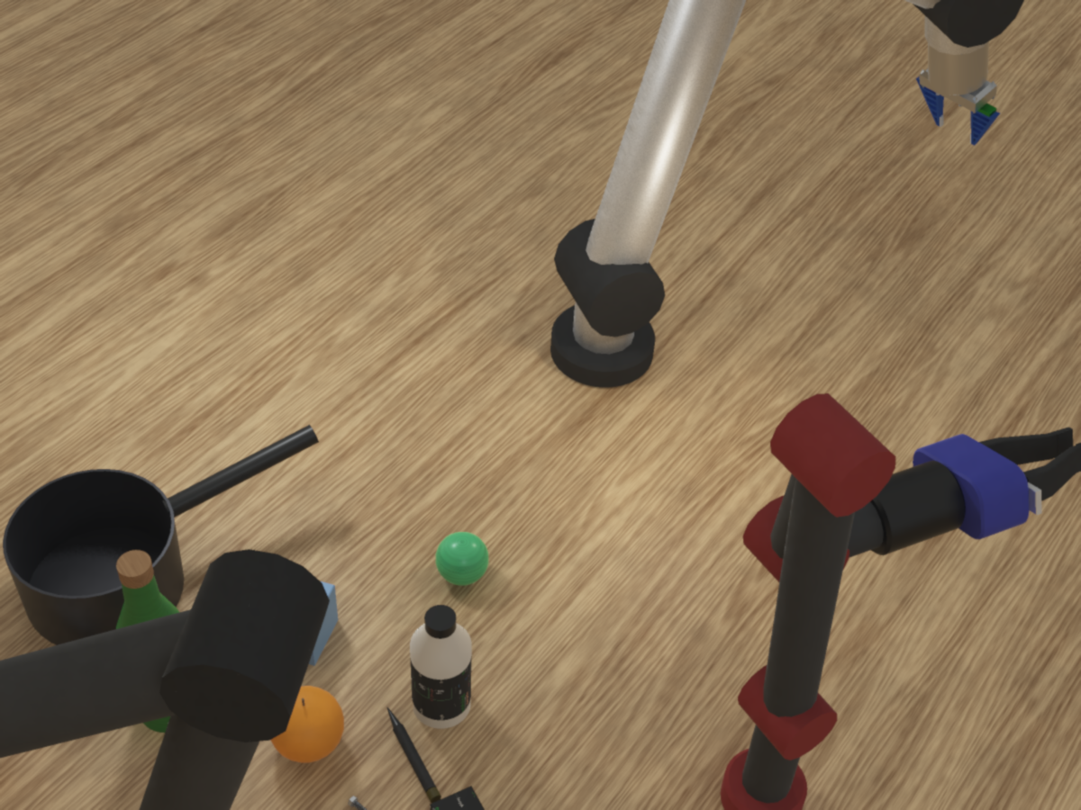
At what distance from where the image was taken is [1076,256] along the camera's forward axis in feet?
6.698

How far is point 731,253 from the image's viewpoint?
201.7 centimetres

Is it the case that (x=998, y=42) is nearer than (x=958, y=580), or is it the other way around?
(x=958, y=580)

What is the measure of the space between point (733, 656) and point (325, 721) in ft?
1.415

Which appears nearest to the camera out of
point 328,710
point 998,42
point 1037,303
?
point 328,710

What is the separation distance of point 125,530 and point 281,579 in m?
0.836

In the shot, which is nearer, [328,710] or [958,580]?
[328,710]

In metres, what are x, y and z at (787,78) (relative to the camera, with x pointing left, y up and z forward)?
(-0.383, 0.506, 2.317)

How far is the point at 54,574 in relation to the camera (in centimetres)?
159.4

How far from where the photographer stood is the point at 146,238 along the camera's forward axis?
199.0 cm

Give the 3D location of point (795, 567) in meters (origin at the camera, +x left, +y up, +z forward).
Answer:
(-0.195, -0.124, 1.141)

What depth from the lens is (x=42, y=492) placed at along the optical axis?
1562 millimetres

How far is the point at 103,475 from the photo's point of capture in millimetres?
1583

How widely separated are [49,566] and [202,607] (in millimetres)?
823

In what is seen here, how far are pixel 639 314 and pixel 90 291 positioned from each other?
27.92 inches

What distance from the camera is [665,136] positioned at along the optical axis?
1613 millimetres

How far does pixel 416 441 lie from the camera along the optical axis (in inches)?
69.08

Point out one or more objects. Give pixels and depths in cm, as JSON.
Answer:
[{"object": "ball", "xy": [462, 558], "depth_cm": 157.1}, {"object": "pot", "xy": [102, 526], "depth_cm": 163.8}]
